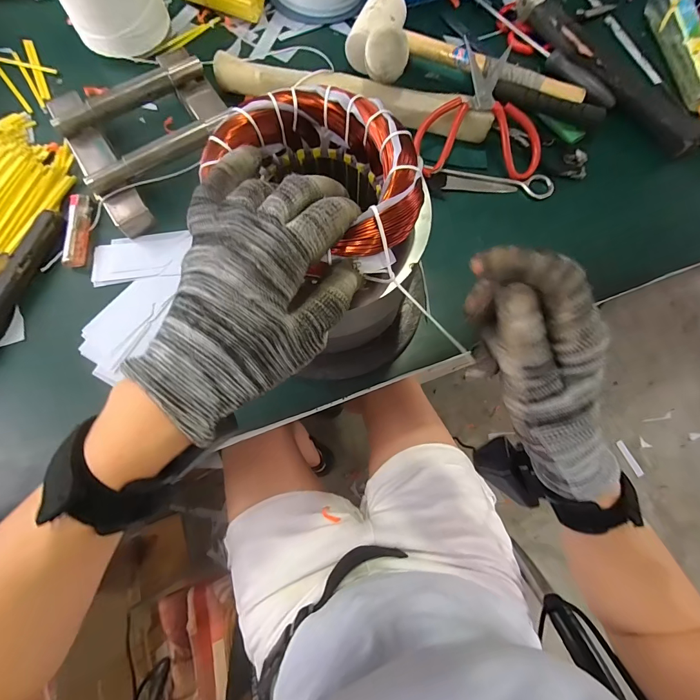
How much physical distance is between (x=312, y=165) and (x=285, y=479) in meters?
0.434

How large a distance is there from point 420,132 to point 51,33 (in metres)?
0.507

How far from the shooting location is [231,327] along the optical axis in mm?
164

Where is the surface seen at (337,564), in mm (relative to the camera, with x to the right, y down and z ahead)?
(-16, 267, 445)

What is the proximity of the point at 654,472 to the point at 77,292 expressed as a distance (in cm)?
145.5

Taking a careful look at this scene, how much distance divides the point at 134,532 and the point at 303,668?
1.839ft

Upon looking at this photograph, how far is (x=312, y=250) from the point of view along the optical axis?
0.174 meters

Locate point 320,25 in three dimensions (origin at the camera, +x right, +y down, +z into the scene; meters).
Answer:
(-0.040, -0.445, 0.491)

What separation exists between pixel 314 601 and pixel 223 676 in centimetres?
17.0

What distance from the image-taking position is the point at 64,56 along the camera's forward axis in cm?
46.4

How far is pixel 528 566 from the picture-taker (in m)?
0.496

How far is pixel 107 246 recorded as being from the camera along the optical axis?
0.396m

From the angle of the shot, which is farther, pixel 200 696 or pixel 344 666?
pixel 200 696

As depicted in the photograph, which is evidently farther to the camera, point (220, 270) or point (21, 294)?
point (21, 294)

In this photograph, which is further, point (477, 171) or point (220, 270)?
point (477, 171)

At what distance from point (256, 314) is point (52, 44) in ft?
1.961

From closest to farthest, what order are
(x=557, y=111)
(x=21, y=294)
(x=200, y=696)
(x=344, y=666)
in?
1. (x=344, y=666)
2. (x=21, y=294)
3. (x=557, y=111)
4. (x=200, y=696)

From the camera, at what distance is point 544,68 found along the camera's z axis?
459 mm

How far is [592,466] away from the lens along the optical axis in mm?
214

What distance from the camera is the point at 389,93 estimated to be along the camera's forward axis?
417 mm

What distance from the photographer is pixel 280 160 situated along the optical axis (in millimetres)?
259

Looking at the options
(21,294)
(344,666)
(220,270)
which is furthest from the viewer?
(21,294)

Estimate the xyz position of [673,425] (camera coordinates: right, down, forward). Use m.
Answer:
(0.970, 0.227, 1.072)
